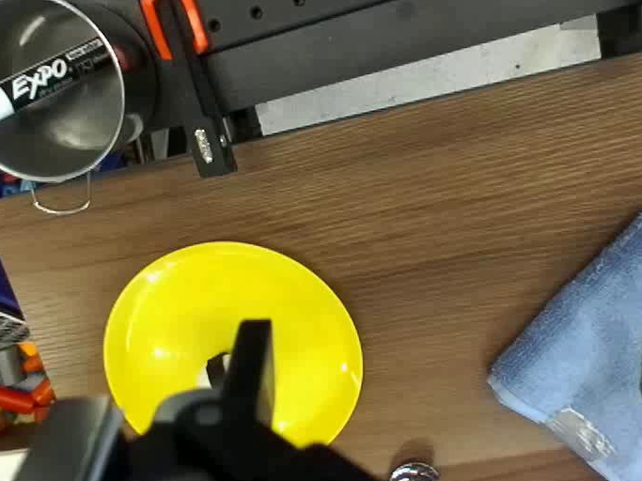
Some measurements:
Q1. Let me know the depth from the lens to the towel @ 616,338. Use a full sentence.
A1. Relative to the camera, the towel @ 616,338 sits at a depth of 0.462 m.

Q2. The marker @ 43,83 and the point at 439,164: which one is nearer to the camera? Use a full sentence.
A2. Between the marker @ 43,83 and the point at 439,164, the one closer to the camera is the marker @ 43,83.

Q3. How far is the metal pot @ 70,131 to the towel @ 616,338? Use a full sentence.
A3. A straight line from the metal pot @ 70,131 to the towel @ 616,338 would be 0.385 m long.

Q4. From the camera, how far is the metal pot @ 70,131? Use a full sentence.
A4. The z-distance from the camera to the metal pot @ 70,131 is 0.447 m.

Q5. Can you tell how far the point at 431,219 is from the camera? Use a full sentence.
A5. The picture puts the point at 431,219 at a depth of 0.477 m.

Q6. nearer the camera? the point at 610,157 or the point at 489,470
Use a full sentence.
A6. When the point at 610,157 and the point at 489,470 are compared by distance to the camera, the closer is the point at 610,157.

